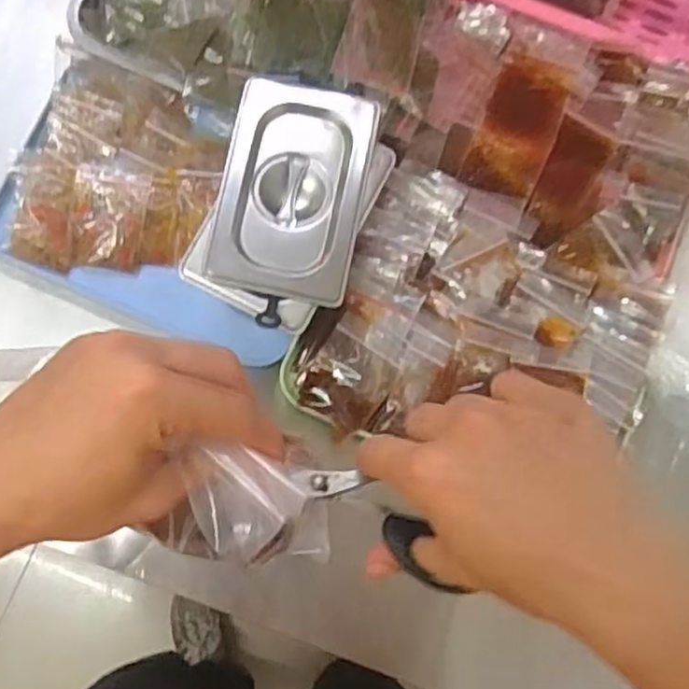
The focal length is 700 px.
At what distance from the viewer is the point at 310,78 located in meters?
0.67

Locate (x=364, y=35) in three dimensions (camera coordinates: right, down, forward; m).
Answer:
(0.012, -0.263, 0.646)

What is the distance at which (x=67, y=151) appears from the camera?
622 millimetres

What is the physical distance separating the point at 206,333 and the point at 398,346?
17.2cm

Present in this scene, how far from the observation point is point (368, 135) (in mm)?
588

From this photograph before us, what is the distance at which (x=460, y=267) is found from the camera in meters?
0.66

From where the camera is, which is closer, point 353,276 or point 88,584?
point 353,276

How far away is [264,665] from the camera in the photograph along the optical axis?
1148mm

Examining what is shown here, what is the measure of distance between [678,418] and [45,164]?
0.60 meters

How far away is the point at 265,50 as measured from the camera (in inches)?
25.48

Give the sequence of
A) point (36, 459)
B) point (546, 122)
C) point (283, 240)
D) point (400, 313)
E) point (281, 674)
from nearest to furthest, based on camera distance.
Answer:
point (36, 459) < point (283, 240) < point (400, 313) < point (546, 122) < point (281, 674)

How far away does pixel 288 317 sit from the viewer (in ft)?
1.79

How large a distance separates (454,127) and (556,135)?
0.10 m

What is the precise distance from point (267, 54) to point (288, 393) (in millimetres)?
302

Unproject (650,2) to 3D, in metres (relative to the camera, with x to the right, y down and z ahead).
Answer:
(0.291, -0.331, 0.788)

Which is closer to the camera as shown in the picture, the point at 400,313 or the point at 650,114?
the point at 400,313

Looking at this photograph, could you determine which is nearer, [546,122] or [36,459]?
[36,459]

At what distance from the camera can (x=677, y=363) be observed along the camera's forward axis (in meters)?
0.65

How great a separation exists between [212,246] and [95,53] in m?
0.26

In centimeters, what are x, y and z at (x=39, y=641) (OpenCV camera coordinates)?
(-56.1, 54.8, 117.1)

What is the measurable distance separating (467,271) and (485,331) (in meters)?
0.06

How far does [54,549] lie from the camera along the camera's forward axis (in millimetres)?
1223

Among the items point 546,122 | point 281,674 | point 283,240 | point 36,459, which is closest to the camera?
point 36,459
